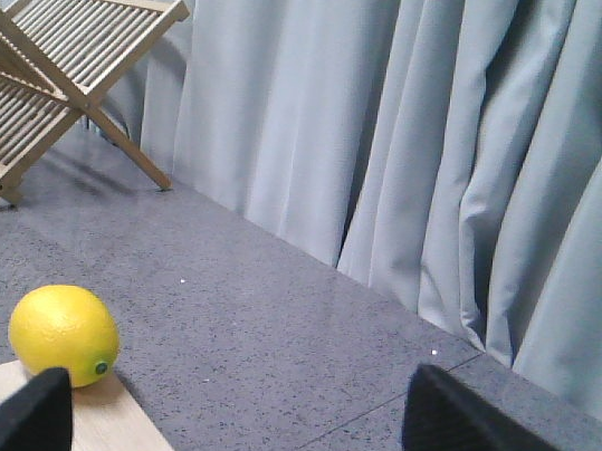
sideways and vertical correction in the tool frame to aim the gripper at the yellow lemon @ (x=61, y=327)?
left 4.6 in, then down 3.8 in

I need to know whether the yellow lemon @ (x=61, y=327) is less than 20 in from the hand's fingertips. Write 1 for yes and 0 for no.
1

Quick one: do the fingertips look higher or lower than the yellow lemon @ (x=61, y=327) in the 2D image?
lower

